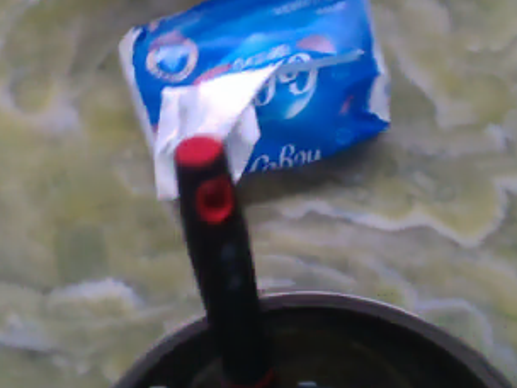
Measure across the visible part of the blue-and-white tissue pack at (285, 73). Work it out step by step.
Physical size ≈ 14.2 cm
Endpoints: (138, 111), (378, 50)
Size in pixels = sqrt((378 - 138)^2 + (111 - 50)^2) = 248 px
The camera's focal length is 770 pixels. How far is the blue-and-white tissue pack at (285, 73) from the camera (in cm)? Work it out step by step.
Distance = focal length * physical size / size in pixels = 770 * 14.2 / 248 = 44.1 cm
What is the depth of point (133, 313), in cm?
48.7
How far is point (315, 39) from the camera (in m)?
0.438
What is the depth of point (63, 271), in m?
0.487
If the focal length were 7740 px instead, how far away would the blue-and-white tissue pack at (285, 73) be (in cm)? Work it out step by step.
Distance = focal length * physical size / size in pixels = 7740 * 14.2 / 248 = 443.2 cm
